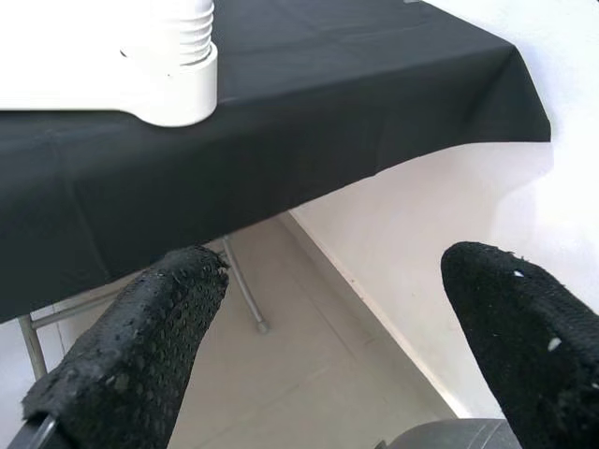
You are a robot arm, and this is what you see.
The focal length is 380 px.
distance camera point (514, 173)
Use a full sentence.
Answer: By my estimate, point (514, 173) is 52.0 centimeters from the camera.
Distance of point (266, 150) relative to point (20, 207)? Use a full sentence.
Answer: The distance separating point (20, 207) and point (266, 150) is roughly 16.8 centimeters.
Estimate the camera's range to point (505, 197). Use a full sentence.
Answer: From the lens, point (505, 197) is about 54.3 centimeters away.
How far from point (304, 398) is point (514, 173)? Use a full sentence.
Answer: The straight-line distance between point (514, 173) and point (304, 398) is 61.7 centimeters.
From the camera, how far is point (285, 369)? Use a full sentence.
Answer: The range from the camera to point (285, 369) is 85.5 centimeters.
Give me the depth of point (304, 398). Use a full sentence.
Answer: From the lens, point (304, 398) is about 83.1 centimeters away.
